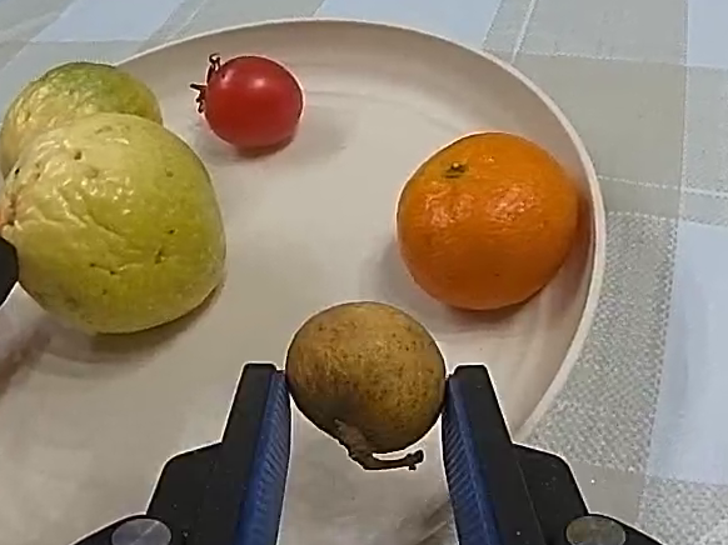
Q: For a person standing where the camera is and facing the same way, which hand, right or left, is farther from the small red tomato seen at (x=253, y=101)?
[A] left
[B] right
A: B
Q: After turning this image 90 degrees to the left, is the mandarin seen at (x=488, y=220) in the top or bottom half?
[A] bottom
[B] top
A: B
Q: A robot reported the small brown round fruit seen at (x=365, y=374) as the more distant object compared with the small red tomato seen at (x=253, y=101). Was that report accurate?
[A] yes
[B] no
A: B
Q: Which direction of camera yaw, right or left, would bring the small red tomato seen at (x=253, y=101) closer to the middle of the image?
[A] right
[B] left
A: B
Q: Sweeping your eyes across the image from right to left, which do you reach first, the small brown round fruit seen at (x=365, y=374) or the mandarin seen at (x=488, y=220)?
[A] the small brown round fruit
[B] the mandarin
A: B
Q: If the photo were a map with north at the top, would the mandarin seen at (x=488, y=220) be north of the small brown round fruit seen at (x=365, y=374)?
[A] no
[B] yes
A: B
